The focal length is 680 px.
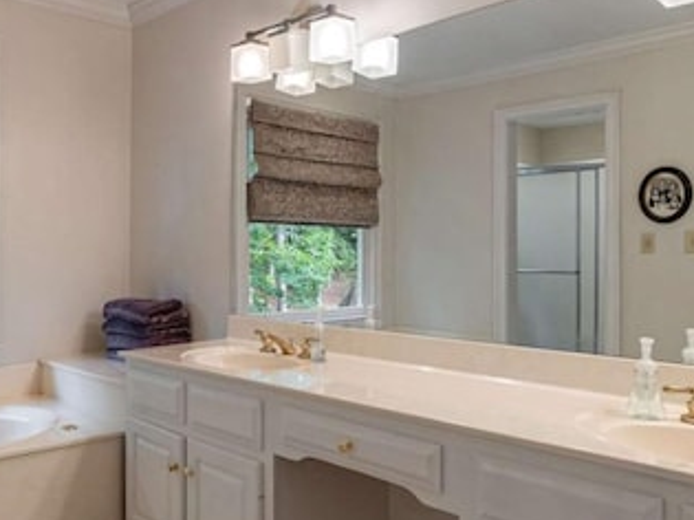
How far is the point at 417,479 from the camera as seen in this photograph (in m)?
1.65

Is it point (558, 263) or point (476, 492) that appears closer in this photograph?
point (476, 492)

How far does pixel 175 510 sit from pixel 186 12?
7.28 feet

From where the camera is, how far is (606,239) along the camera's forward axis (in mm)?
1953

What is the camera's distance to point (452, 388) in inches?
77.5

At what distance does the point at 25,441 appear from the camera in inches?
95.9

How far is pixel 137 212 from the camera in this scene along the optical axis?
3.41m

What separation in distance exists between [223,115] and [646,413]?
200 cm

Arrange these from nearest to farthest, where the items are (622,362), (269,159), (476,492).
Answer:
(476,492) < (622,362) < (269,159)

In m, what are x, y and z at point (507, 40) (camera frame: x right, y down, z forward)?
(0.46, -0.65, 2.10)

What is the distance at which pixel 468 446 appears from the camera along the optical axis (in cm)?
156

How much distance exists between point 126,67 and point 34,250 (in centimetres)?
110

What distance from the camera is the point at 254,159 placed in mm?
2830

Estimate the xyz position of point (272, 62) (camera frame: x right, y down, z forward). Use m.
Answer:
(-0.31, -0.78, 2.64)

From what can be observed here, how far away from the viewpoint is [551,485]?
4.70ft

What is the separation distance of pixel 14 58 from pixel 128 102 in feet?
2.05

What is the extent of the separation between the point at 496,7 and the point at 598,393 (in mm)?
1134

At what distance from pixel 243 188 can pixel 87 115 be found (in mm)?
1072

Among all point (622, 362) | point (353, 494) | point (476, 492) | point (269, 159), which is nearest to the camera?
point (476, 492)

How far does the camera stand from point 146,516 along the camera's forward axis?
2465 millimetres

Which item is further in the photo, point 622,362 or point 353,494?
point 353,494

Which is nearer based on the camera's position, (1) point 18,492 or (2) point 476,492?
(2) point 476,492

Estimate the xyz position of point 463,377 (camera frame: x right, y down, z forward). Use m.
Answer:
(0.33, 0.35, 2.12)
